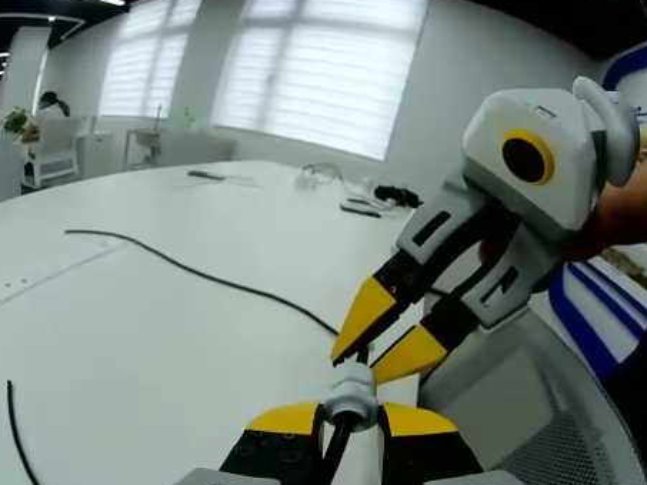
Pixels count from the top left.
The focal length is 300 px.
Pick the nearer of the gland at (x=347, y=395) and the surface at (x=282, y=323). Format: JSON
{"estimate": "gland at (x=347, y=395)"}

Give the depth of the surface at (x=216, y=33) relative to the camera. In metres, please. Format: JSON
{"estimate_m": 2.61}

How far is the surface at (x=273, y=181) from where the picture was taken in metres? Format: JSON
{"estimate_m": 1.43}

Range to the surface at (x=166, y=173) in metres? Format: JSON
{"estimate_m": 1.17}

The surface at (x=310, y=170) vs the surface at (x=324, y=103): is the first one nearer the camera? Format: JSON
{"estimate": true}

